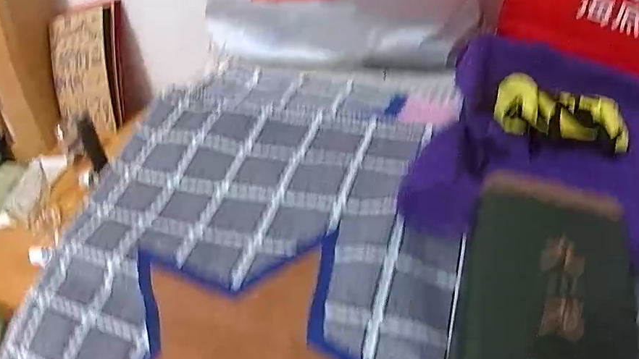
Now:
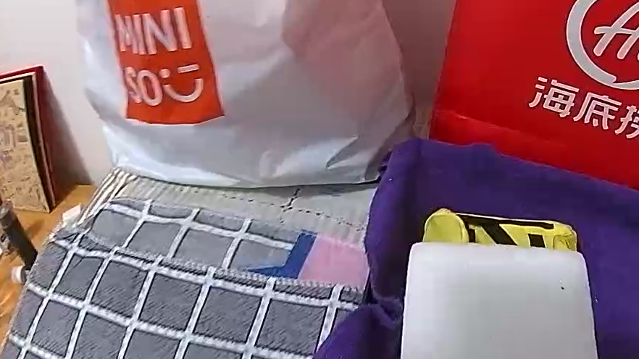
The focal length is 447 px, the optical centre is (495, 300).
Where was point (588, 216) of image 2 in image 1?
[627, 103]
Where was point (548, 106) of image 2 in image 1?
[593, 11]
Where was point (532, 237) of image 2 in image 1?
[583, 107]
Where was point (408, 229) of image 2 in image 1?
[487, 87]
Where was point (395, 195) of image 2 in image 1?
[476, 66]
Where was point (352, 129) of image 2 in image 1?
[440, 20]
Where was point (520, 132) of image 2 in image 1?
[569, 35]
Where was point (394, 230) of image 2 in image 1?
[478, 86]
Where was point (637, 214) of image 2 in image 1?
out of view
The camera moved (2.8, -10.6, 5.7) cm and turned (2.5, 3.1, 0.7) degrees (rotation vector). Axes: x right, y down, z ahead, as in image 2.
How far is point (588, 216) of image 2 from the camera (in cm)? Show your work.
Same point in image 1: (627, 103)
Lens distortion: too large to triangulate
Depth by eye ≈ 33.9 cm
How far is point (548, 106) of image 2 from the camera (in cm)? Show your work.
Same point in image 1: (593, 11)
Lens distortion: too large to triangulate
Depth by eye ≈ 29.4 cm
